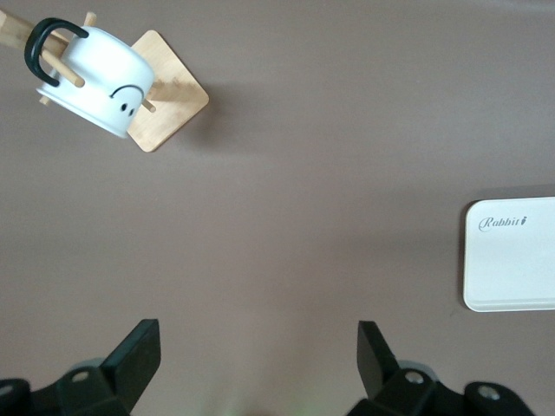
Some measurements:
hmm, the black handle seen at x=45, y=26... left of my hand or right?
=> Left
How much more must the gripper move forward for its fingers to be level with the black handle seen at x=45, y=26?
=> 6.3 in
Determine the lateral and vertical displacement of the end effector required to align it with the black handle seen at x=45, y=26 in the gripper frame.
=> 8.0 in left, then 8.6 in up
